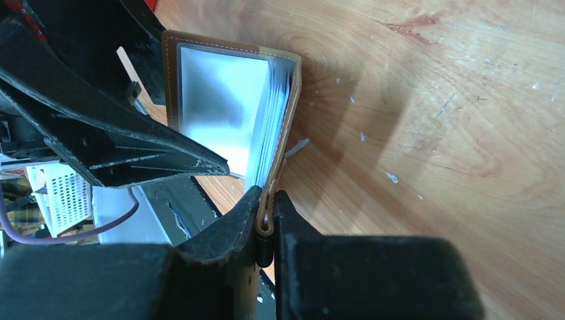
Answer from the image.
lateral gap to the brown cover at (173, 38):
53mm left
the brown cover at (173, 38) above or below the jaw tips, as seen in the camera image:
above
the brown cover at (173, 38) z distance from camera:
157mm
